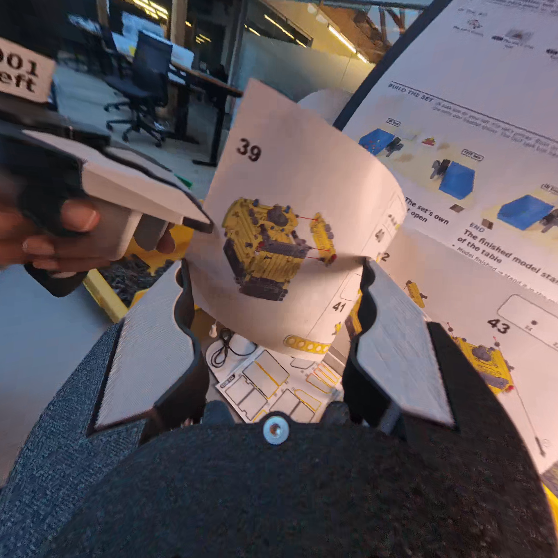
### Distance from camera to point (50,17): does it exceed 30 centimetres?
no

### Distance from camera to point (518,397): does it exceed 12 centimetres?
yes

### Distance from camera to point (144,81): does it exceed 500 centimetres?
no

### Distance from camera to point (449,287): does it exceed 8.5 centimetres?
yes

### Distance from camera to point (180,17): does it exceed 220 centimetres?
yes

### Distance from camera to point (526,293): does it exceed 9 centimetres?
yes

